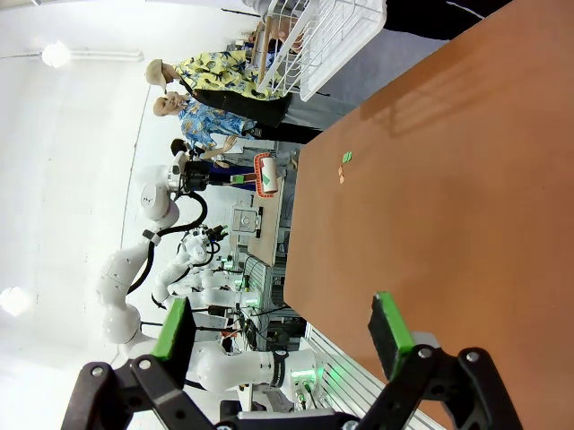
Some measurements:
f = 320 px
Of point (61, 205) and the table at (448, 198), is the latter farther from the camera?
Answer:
no
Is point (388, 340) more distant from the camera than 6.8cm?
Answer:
yes
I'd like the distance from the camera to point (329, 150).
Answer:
approximately 102.5cm
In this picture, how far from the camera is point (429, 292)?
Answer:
approximately 47.3cm
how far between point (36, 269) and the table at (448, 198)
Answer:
approximately 419.1cm
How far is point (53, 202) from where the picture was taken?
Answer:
approximately 310.5cm
